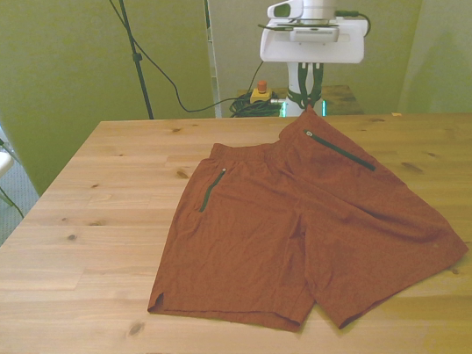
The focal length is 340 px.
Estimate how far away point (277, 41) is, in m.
0.66
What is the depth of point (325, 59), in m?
0.66
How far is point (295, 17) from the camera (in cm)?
62.6
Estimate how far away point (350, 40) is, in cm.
64.7
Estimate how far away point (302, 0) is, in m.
0.61
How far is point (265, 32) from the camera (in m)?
0.65
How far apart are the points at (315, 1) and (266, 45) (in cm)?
12.0
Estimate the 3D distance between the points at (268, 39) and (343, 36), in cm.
14.3
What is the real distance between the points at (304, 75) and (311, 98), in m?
0.05
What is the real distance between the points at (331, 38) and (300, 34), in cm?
5.9
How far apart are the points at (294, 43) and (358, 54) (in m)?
0.12
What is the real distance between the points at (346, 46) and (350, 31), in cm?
2.9
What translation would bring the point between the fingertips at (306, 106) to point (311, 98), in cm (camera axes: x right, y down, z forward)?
0.6, -1.4, -1.8
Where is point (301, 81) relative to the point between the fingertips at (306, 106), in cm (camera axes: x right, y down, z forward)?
-1.5, -4.8, -2.8
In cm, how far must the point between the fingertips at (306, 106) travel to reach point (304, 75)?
6.9
